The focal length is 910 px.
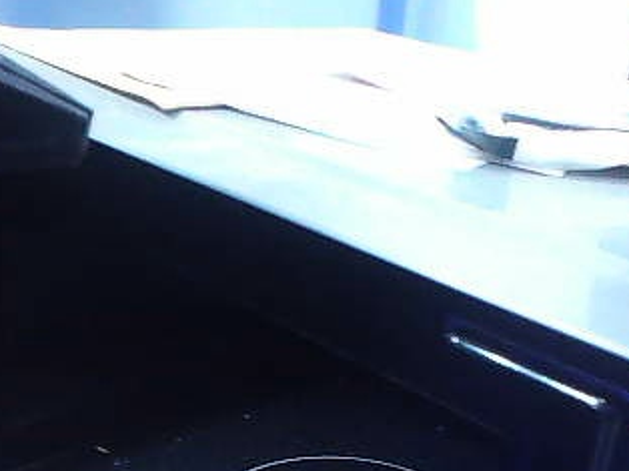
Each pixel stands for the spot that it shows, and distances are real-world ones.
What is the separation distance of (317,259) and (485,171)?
0.253ft

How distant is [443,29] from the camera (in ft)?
2.901

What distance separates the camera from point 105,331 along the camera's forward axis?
485 mm

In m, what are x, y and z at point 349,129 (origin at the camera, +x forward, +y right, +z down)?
(0.282, 0.011, -0.032)

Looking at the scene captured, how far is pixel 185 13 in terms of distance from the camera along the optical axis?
2.244 ft

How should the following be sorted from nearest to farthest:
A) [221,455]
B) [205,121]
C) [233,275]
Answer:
[233,275] → [205,121] → [221,455]

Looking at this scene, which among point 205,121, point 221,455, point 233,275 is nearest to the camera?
point 233,275

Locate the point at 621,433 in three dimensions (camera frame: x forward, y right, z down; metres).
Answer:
(0.156, 0.054, 0.035)

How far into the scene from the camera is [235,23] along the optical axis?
2.355 ft

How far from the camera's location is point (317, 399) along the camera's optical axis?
56.5cm

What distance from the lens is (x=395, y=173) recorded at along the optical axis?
0.245 metres

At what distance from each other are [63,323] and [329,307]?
0.968 feet

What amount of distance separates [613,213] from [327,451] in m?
0.314

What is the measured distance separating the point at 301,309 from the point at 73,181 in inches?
3.61

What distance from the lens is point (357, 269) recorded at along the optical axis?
193mm

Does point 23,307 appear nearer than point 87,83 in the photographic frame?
No

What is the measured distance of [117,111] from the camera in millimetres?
282

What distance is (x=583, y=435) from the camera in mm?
162

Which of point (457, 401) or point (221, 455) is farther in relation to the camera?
point (221, 455)

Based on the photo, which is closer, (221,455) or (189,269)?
(189,269)

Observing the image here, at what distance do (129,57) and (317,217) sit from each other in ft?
0.585

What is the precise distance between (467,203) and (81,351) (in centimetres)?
30.6

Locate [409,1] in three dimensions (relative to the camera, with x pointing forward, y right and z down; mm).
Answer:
(829, 85, -206)
